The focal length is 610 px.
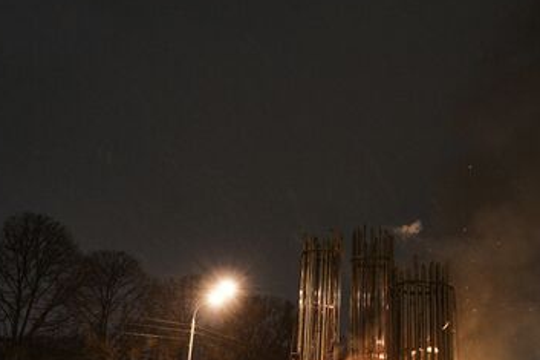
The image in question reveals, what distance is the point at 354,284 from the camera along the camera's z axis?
15.6 meters

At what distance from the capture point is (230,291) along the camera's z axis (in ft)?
76.6

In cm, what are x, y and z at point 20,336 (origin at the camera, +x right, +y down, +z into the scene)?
(-1228, 814, 3361)

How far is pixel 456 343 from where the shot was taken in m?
14.9

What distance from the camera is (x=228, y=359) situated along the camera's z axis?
42500mm

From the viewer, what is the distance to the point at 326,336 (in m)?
15.5

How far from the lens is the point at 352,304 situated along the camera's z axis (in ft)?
50.4

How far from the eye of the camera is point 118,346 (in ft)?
119

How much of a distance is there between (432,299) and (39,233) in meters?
25.1

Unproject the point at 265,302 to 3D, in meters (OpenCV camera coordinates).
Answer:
(-0.16, 9.55, 46.98)

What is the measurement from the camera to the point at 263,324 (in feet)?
154

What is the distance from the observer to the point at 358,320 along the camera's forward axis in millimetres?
15318

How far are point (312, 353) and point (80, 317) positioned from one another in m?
23.5

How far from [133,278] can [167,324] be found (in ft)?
11.2

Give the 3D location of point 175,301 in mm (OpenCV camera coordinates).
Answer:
(-5636, 7739, 39488)
